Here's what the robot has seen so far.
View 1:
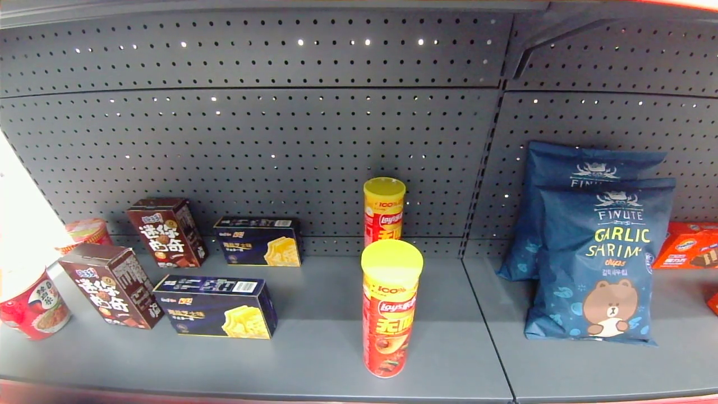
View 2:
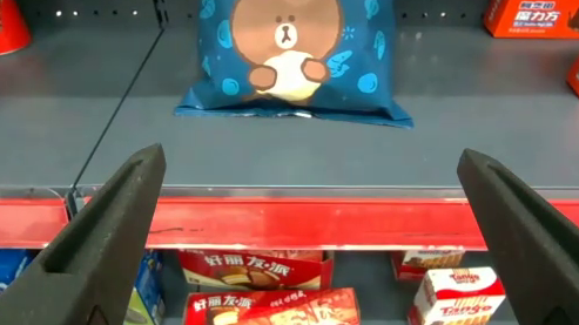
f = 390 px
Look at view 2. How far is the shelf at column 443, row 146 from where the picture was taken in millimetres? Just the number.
296
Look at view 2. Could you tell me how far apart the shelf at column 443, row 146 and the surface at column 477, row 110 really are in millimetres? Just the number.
65
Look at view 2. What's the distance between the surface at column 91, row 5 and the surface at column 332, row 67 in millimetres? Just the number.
341
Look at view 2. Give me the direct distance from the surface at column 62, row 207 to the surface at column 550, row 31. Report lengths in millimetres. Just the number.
511
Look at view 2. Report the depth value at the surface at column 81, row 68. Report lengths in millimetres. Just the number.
399
